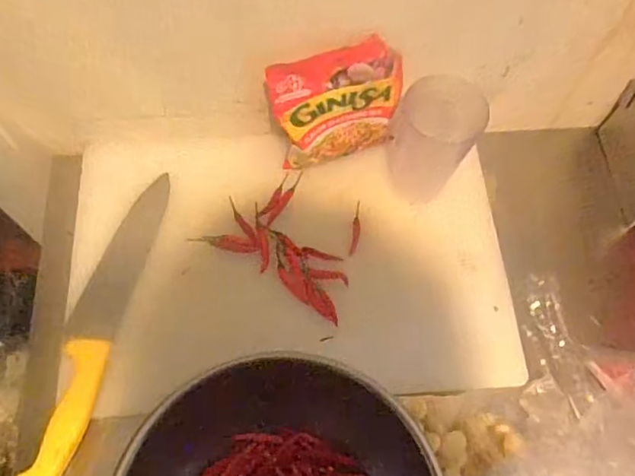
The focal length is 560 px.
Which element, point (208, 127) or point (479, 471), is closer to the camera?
point (479, 471)

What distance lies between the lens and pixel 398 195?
0.62 metres

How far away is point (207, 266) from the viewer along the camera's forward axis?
57.2cm

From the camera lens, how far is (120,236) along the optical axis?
0.58 m

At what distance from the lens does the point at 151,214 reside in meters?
0.60

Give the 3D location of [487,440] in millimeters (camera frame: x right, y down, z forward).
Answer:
(149, 178, 488)

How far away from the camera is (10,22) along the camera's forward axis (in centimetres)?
49.3

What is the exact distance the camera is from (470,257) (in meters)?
0.59

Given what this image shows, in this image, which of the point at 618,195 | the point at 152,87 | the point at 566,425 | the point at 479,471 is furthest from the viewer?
the point at 618,195

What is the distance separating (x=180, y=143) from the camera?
0.61 meters

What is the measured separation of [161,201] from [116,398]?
0.21 m

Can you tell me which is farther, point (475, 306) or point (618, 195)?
point (618, 195)

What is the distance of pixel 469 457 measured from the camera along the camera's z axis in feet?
1.56

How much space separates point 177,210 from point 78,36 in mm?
192

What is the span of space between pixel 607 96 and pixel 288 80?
375 millimetres

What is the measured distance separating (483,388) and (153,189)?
404mm

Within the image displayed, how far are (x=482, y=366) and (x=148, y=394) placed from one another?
1.089 feet

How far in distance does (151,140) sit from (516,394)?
18.08 inches

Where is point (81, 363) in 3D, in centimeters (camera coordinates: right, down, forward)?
(-21.8, 11.6, 51.6)

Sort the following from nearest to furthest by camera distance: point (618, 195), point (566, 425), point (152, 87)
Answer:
1. point (566, 425)
2. point (152, 87)
3. point (618, 195)

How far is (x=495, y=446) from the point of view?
482 mm

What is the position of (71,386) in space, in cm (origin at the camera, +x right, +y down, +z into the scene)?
(-22.3, 13.5, 50.6)
